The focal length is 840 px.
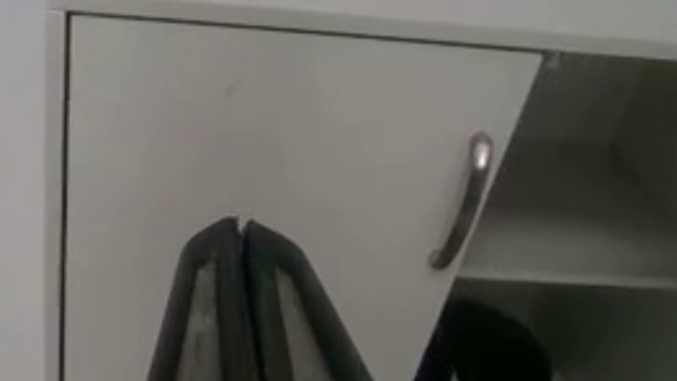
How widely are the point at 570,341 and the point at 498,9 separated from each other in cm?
46.9

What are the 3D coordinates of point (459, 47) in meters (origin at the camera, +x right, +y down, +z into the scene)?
(0.052, -0.064, 0.409)

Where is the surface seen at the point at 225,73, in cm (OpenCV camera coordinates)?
(-5.2, -5.2, 38.1)

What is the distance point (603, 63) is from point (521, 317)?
26.6cm

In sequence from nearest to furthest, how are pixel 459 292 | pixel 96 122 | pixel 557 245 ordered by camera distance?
pixel 96 122, pixel 557 245, pixel 459 292

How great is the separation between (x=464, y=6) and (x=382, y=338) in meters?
0.195

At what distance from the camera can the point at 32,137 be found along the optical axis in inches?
26.37

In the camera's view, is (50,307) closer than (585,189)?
Yes

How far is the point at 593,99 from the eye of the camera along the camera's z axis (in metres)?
0.764

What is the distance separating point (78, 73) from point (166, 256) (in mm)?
112

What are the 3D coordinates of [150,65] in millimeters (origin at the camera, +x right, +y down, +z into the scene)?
(-83, -55, 368)

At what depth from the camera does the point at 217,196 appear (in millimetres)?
417

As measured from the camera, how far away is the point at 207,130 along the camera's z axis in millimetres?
394

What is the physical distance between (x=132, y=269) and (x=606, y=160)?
0.471m

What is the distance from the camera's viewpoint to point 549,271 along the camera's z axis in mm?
584

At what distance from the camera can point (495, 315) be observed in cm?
82.9

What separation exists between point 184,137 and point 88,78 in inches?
2.10

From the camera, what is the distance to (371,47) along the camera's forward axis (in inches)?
15.59

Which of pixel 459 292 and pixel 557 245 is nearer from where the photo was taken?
pixel 557 245

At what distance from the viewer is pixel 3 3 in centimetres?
60.8

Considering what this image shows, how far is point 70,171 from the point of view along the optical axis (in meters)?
0.385

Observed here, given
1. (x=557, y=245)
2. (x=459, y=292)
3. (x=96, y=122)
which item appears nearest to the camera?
(x=96, y=122)

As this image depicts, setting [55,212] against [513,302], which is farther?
[513,302]
